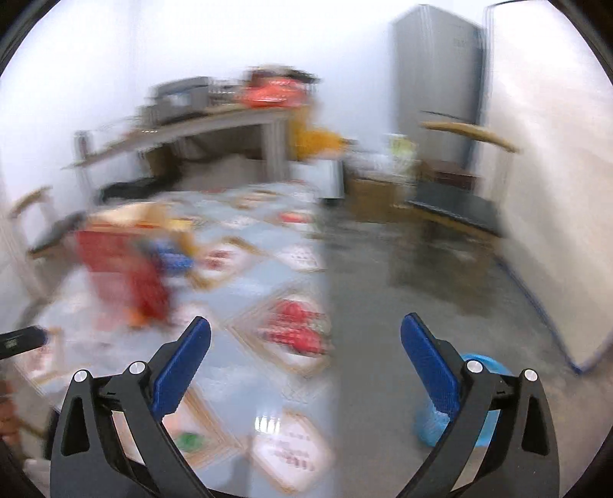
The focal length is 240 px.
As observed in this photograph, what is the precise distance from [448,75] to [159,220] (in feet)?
5.98

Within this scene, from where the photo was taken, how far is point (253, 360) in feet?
0.77

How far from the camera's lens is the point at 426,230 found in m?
1.23

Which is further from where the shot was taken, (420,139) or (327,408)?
(420,139)

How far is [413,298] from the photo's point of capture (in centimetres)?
92.8

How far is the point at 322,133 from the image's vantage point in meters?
1.57

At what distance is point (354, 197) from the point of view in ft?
4.70

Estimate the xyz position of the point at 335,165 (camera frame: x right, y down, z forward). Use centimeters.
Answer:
(23.5, -63.9, 162.6)

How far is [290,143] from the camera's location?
4.245ft

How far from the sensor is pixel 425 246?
48.99 inches

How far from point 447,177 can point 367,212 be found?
1.881 feet

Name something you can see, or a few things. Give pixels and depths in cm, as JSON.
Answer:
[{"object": "red box", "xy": [122, 268], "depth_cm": 25.9}, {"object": "grey floor", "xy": [421, 268], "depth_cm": 108.9}, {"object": "blue bin", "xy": [433, 426], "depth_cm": 37.9}]

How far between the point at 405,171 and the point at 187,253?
1.54 m

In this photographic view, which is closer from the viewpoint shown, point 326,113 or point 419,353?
point 419,353

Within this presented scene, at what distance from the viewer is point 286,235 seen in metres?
0.46

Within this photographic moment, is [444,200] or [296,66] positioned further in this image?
[296,66]

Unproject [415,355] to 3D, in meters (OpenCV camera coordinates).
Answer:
(0.047, 0.043, 0.084)

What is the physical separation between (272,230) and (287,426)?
376mm
